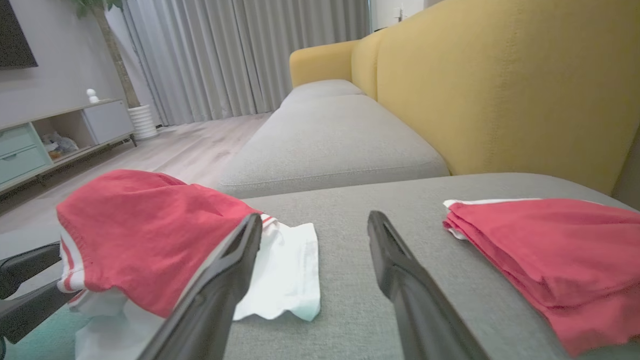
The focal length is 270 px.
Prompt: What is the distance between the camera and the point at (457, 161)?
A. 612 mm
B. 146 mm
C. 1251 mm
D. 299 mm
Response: A

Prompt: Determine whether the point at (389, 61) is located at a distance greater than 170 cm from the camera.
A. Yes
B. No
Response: B

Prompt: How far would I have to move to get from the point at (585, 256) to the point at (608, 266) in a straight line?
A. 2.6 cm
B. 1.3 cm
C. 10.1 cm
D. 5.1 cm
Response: B

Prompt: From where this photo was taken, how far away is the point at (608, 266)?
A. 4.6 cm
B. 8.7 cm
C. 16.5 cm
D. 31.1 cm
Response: C

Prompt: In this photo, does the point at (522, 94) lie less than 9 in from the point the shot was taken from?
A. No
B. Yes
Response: A

